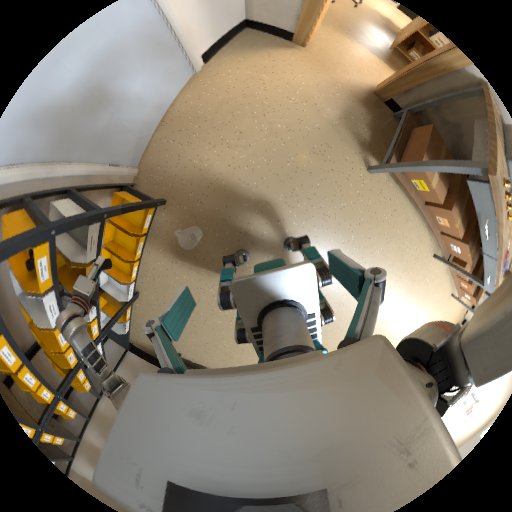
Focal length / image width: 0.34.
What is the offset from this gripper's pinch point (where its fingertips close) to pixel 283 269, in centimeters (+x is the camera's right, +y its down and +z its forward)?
(8.7, 2.0, 39.4)

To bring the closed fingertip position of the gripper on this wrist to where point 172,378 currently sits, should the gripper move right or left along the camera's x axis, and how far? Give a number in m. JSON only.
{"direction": "left", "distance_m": 0.032}

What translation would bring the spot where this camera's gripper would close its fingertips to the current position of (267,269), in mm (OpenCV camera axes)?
(40, 25, 468)

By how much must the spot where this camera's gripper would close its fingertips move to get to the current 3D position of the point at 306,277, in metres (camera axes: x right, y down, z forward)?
(0.169, 0.049, 0.405)

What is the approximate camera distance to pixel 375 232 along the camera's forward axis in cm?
109.0

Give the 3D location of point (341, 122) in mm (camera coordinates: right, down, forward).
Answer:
(564, -881, 822)

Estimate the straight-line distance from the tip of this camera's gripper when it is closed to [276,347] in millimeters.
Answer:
354

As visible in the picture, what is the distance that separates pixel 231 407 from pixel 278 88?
132.4 cm

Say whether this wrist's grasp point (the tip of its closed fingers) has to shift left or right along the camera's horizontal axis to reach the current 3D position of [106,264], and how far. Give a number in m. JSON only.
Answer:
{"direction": "left", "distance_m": 0.532}

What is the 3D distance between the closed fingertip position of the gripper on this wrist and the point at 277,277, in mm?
411

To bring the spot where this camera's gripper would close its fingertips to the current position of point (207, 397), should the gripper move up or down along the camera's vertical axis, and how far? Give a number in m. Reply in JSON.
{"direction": "down", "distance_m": 0.018}

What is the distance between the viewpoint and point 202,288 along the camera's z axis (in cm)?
121.9

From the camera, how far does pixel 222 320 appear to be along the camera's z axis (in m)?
1.326

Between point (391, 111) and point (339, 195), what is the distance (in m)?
0.951

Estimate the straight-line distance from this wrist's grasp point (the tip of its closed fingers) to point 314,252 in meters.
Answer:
0.605

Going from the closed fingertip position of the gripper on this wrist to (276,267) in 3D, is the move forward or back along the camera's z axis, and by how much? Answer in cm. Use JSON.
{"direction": "forward", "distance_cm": 46.5}

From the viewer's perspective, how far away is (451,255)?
3.147 ft

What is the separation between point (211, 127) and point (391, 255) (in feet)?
5.357

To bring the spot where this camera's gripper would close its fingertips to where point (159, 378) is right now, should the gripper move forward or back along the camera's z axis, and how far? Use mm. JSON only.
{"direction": "back", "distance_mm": 124}

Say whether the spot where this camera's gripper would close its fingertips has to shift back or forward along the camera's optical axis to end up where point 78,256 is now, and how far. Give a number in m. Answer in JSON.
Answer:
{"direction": "forward", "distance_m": 0.280}
